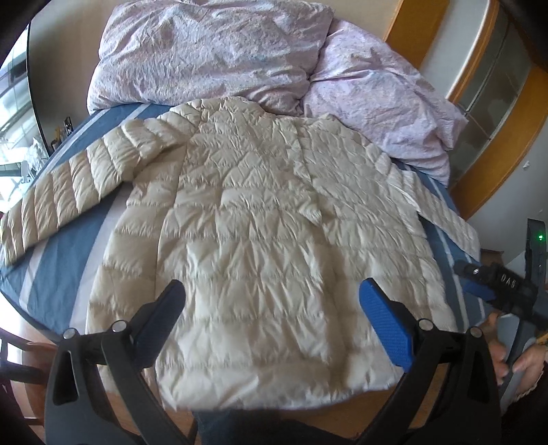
Operator: Which is nearest the camera out of the point at column 406, row 148 and the point at column 381, row 100?
(A) the point at column 406, row 148
(B) the point at column 381, row 100
Robot: (B)
Operator: Which is nearest the camera out of the point at column 115, row 229 and the point at column 259, row 47?
(A) the point at column 259, row 47
(B) the point at column 115, row 229
Robot: (B)
Operator: Which is nearest the camera out of the point at column 136, row 138 and the point at column 191, row 354?
(A) the point at column 191, row 354
(B) the point at column 136, row 138
Robot: (A)
